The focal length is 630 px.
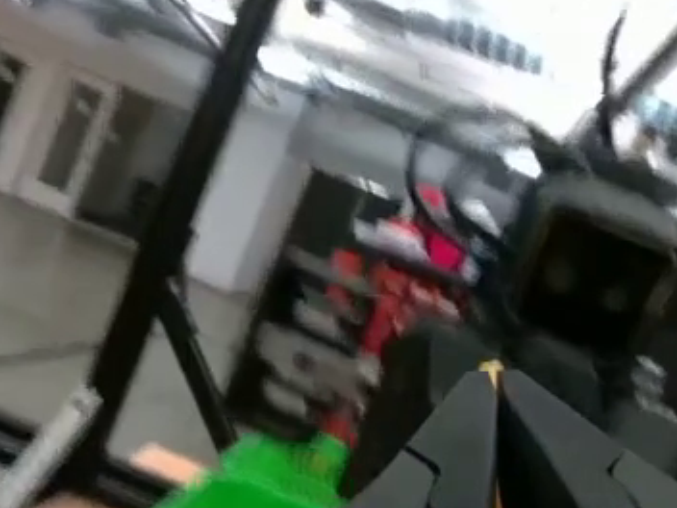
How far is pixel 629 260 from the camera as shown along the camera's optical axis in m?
0.183

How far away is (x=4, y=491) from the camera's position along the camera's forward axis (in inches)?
22.97

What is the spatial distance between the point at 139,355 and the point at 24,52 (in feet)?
17.117

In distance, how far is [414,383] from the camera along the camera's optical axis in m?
0.164

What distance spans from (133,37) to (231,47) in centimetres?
478.3

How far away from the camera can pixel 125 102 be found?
5.011 metres

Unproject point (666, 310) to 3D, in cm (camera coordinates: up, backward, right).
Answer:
(-1.7, -17.9, 10.2)

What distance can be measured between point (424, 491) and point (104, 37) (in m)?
5.509

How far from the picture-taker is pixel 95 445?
2.148 ft

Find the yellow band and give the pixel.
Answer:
(491, 372)

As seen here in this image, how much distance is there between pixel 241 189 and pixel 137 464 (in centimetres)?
432.9

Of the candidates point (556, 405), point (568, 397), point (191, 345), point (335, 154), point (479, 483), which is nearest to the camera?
point (479, 483)

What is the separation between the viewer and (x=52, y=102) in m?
5.101

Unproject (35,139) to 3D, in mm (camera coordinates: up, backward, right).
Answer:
(859, -5122, -2267)

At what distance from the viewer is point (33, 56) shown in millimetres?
5119

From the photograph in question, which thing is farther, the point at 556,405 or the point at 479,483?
the point at 556,405

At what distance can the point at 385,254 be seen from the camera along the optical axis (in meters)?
2.736

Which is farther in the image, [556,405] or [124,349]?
[124,349]
